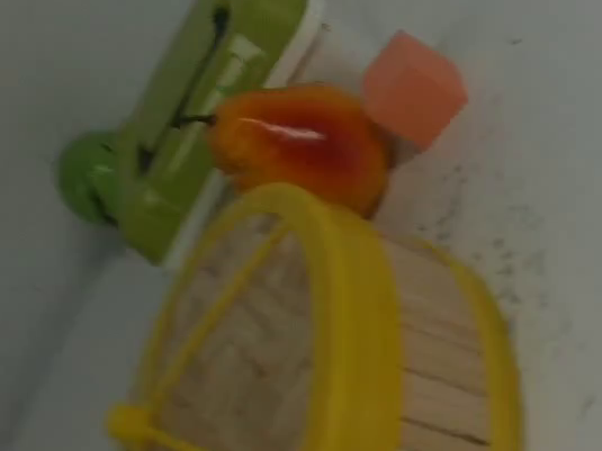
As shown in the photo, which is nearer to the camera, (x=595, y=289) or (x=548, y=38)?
(x=595, y=289)

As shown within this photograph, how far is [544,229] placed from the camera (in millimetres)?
399

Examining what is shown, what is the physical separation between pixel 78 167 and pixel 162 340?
1.277ft

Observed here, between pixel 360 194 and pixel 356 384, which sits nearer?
pixel 356 384

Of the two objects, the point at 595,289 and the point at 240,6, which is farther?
the point at 240,6

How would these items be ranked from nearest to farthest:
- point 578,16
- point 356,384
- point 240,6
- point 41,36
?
point 356,384 < point 578,16 < point 240,6 < point 41,36

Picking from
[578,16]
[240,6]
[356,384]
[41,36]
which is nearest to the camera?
[356,384]

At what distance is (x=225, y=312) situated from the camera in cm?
43.1

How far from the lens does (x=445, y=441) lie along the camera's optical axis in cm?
35.3

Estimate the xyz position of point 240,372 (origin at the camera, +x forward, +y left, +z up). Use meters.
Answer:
(0.399, 0.023, -0.057)

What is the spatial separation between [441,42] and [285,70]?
0.084 metres

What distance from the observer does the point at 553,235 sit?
393 mm

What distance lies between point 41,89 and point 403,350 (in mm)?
560

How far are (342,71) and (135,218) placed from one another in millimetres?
146

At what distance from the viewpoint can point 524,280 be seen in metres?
0.402

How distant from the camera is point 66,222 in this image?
915mm

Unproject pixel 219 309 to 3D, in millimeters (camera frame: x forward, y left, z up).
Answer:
(432, 33, -35)

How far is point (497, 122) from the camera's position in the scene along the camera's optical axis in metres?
0.458

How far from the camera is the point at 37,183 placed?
35.24 inches

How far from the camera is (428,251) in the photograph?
428 mm

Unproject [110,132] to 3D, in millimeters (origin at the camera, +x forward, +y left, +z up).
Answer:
(868, 153, 76)

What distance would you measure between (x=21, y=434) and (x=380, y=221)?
61.2cm

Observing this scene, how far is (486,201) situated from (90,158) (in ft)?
1.551
